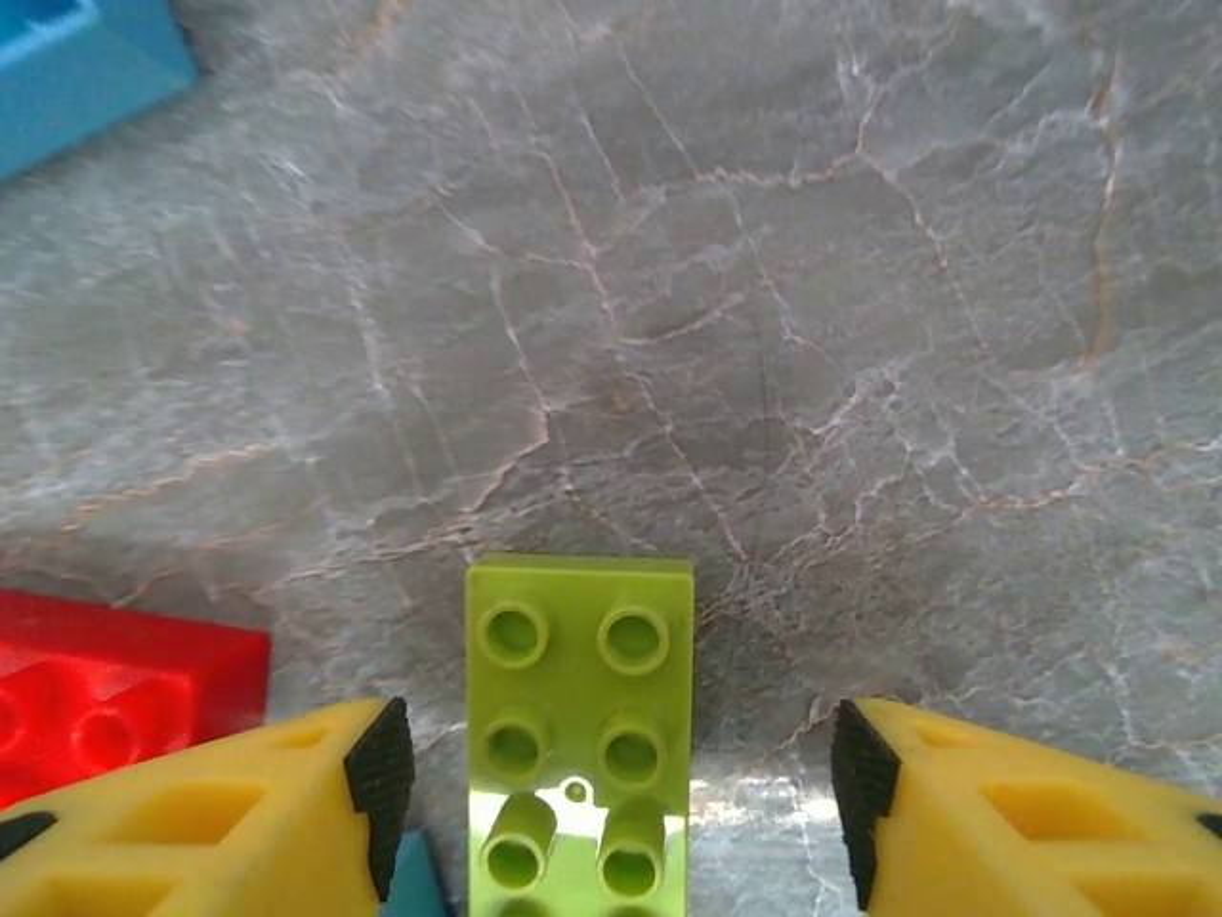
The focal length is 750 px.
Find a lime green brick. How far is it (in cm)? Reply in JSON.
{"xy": [579, 640], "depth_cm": 9.9}
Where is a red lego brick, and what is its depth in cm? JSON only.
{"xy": [107, 688], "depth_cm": 10.0}
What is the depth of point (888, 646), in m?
0.108
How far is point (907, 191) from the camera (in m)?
0.103
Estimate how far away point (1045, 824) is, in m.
0.071
